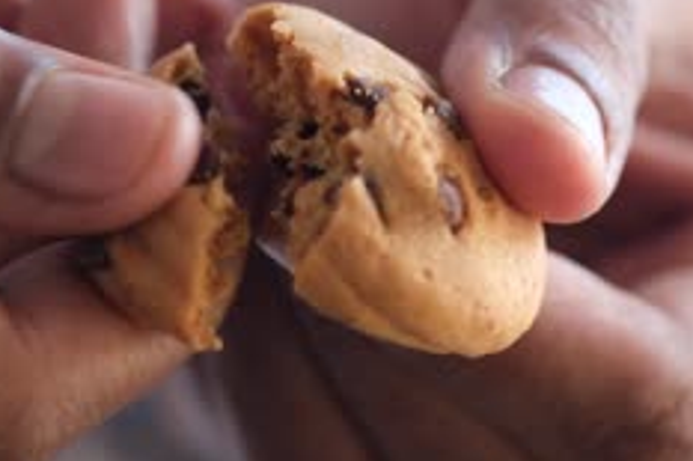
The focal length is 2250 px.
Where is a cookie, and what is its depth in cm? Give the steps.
Location: (382, 191)
Endpoints: (254, 10), (495, 349)
Apparent size = √((495 - 254)² + (349 - 10)²) = 416 px
Physical size ≈ 3.7 cm
Distance from the camera = focal length · physical size / apparent size = 2250 · 3.7 / 416 = 20.0 cm
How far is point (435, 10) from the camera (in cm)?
28.8
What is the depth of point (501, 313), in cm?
20.1
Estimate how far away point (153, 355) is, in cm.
20.8
